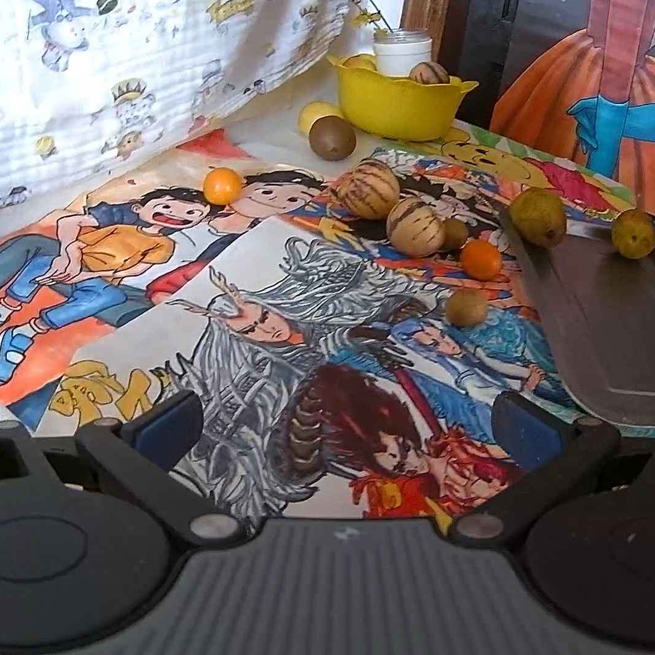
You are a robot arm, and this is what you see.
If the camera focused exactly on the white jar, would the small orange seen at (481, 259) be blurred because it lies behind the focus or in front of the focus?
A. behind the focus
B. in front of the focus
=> B.
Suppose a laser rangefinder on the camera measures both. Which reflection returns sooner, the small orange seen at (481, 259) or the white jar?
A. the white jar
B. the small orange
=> B.
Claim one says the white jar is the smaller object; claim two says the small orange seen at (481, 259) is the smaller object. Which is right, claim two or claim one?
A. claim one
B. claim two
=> B.
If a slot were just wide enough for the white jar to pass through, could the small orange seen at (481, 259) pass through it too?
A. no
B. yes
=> B.
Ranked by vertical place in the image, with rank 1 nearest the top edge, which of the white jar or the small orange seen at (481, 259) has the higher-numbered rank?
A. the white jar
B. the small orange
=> B.
